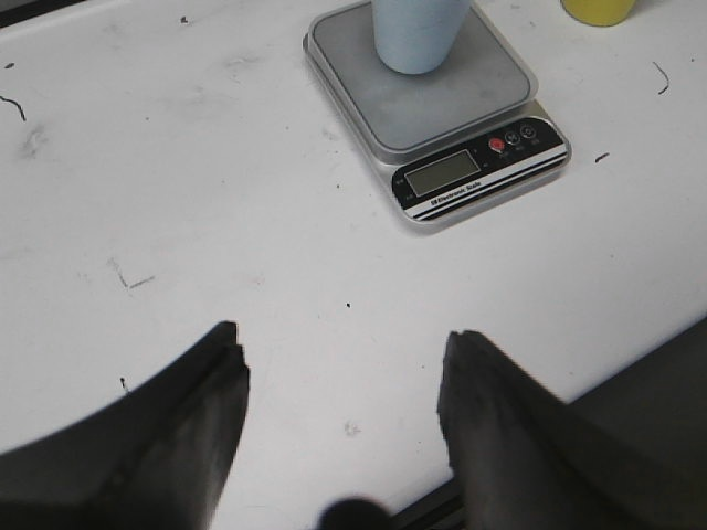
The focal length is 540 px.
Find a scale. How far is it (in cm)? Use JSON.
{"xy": [457, 138], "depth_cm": 40.7}
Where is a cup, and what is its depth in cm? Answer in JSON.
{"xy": [415, 32], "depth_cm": 36.8}
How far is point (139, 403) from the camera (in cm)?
8.3
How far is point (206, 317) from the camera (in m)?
0.37
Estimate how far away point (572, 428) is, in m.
0.08
